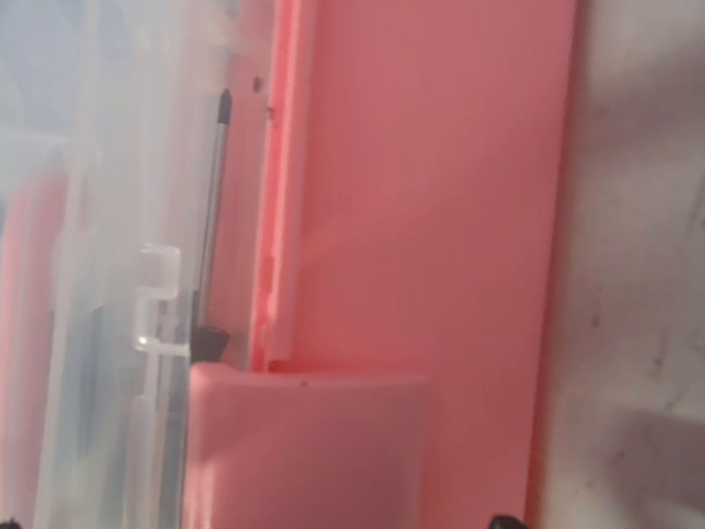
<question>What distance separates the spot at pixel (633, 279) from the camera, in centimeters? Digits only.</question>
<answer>11.2</answer>
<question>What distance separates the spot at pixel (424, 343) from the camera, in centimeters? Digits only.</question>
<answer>11.1</answer>
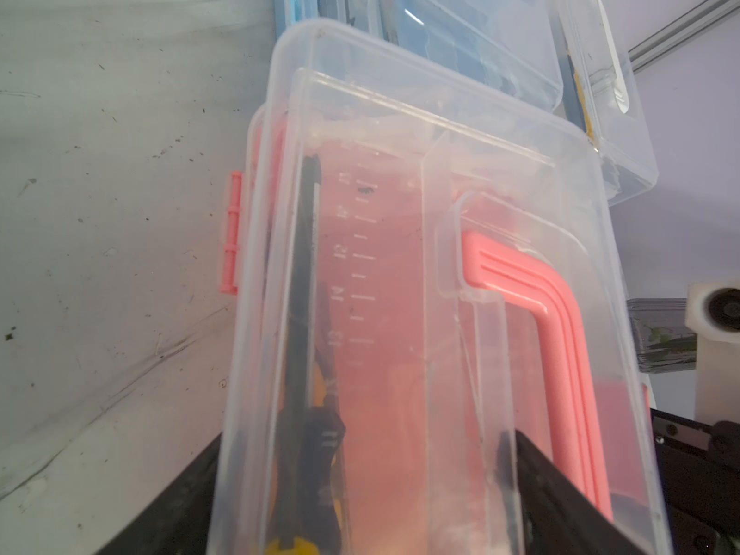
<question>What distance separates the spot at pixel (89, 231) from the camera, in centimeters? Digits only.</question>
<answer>14.8</answer>
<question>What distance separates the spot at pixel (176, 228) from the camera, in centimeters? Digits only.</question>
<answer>16.6</answer>
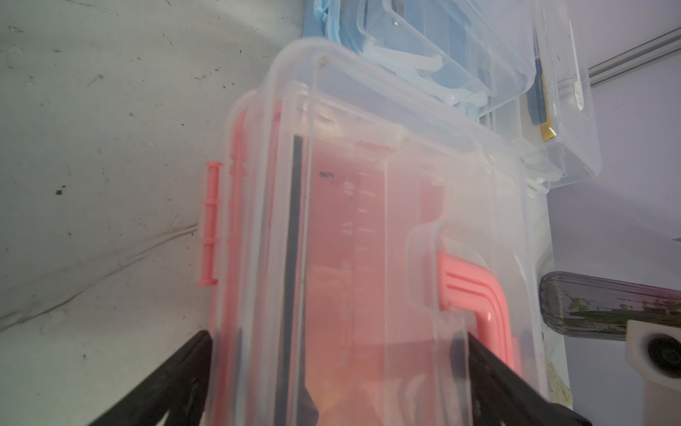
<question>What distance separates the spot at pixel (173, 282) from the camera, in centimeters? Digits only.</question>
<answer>14.4</answer>
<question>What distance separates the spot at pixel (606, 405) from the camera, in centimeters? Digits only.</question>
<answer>44.8</answer>
